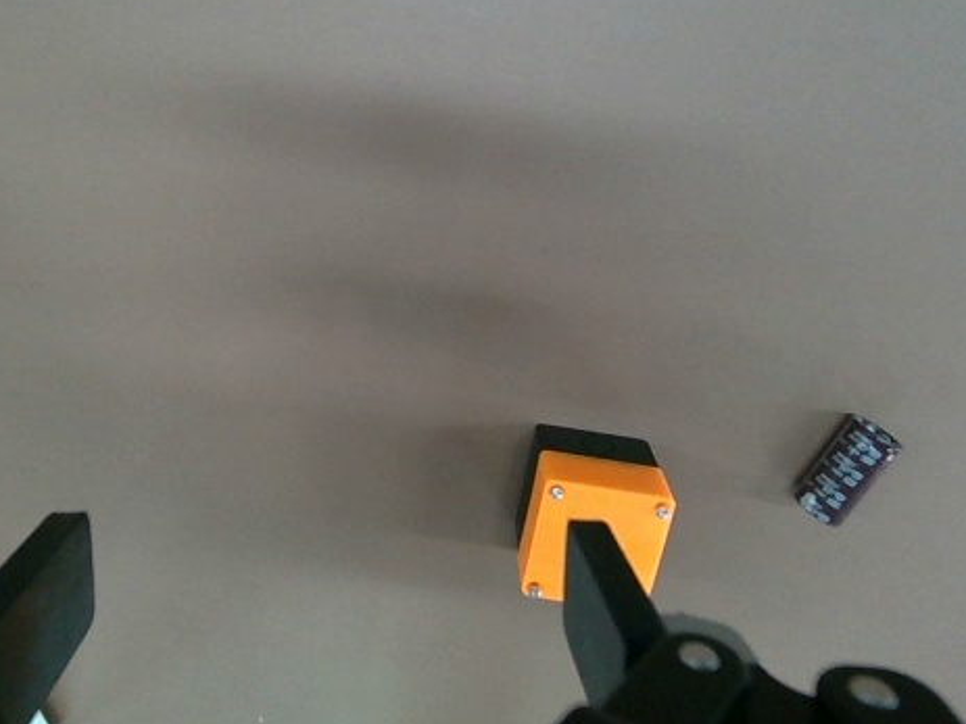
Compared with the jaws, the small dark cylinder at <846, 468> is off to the right.
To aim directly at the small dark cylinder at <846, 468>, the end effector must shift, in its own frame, down.
